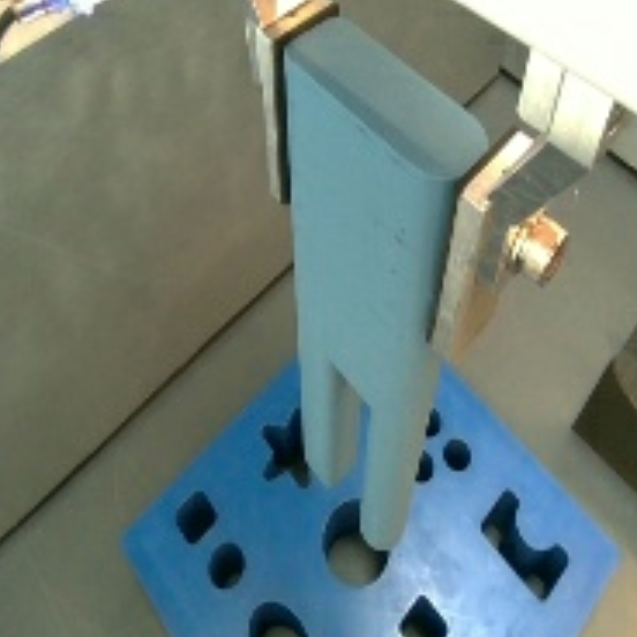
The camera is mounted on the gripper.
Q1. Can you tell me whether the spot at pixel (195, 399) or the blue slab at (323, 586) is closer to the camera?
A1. the blue slab at (323, 586)

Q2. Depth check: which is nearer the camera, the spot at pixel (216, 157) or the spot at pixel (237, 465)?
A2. the spot at pixel (237, 465)

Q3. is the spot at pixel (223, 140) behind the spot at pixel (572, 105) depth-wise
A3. yes

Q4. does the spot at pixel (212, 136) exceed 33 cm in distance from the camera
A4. yes

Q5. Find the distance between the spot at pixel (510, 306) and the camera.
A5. 48.8 cm

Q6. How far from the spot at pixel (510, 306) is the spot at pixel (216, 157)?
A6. 27.8 cm

